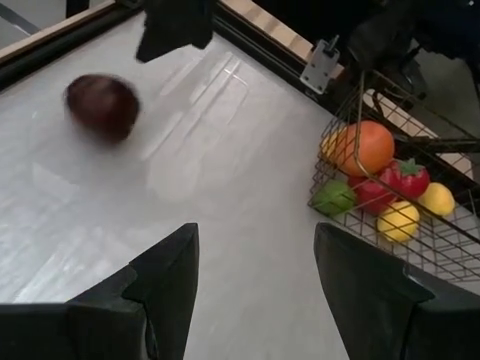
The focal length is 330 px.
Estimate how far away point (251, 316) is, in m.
0.331
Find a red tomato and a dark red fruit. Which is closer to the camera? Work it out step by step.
Red tomato: at (374, 194), depth: about 43.5 cm
Dark red fruit: at (102, 103), depth: about 32.3 cm
Comparison: 32.3 < 43.5
Closer: dark red fruit
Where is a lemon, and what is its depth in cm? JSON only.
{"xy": [398, 219], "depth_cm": 44.5}
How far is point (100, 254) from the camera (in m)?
0.302
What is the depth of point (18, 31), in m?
1.460
